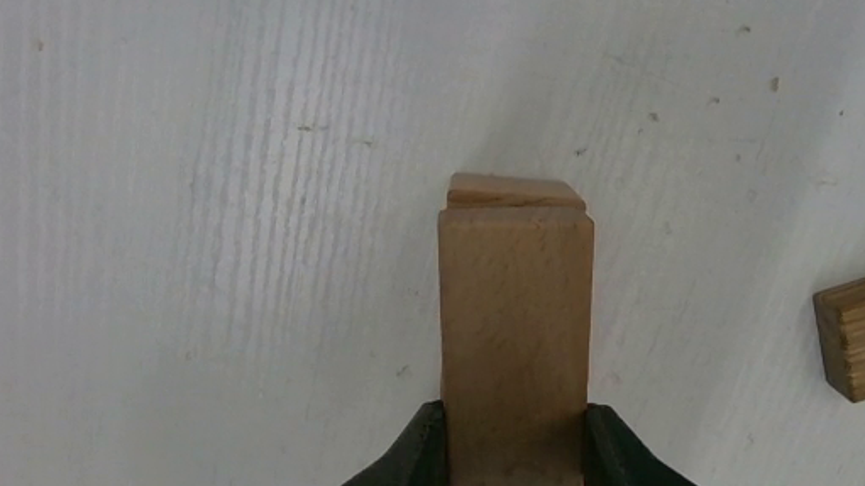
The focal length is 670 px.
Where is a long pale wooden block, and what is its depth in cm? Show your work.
Location: (517, 265)
Edge pixels: (446, 403), (586, 400)
Apparent size = √((586 − 446)² + (403 − 400)²) = 140 px
Real size ≈ 2.9 cm
Depth = focal length × real size ÷ apparent size = 670 × 2.9 ÷ 140 = 13.9 cm
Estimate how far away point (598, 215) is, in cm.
17.5
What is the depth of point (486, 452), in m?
0.14
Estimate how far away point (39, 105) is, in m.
0.15
